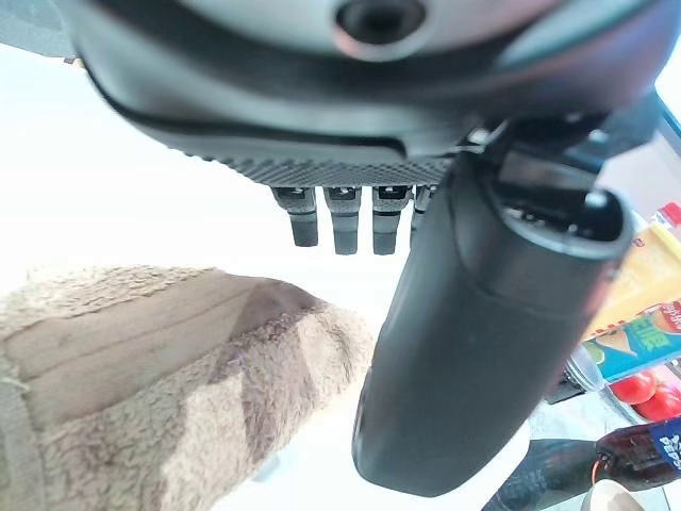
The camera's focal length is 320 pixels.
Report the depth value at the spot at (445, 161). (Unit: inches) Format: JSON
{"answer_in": 2.4}
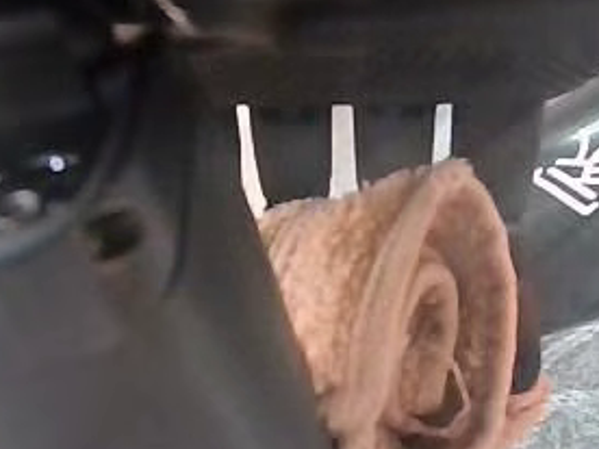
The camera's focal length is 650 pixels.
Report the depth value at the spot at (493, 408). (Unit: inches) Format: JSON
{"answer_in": 3.2}
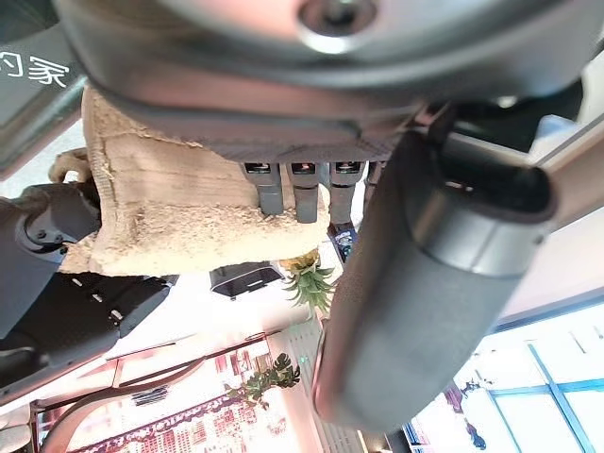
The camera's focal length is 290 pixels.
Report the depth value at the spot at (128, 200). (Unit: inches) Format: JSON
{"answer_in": 5.1}
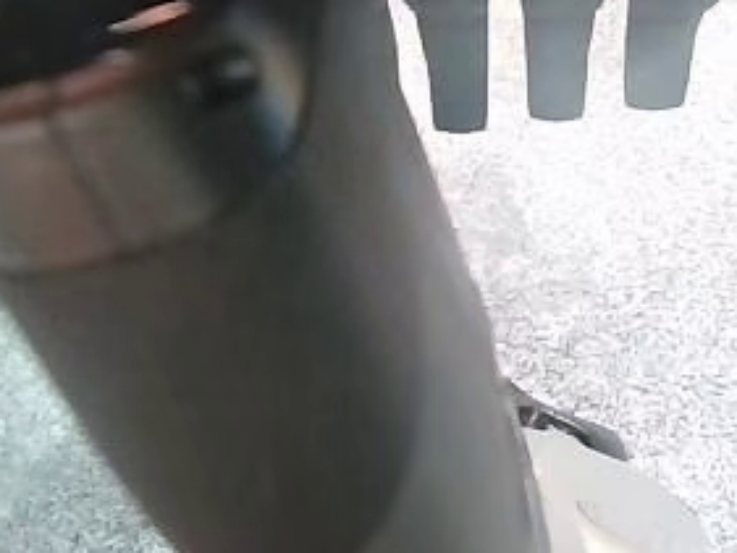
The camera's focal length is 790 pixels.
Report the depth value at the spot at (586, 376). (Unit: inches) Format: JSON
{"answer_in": 21.0}
